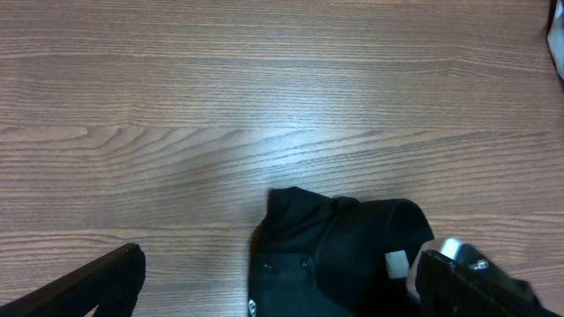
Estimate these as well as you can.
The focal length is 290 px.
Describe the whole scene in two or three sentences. A wood-grain surface fills most of the view, with a dark fabric item, possibly a pouch or piece of clothing, lying at the bottom centre. A small white and dark object sits at its right side, close to the dark gripper fingers that show at the bottom corners. A pale object is just visible at the top right edge.
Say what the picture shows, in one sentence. A wrist-camera view of a dark fabric item on a wood-grain surface, with dark gripper fingers at the lower corners and a small white and dark object near the right one.
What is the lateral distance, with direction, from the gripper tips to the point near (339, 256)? Right 0.066 metres
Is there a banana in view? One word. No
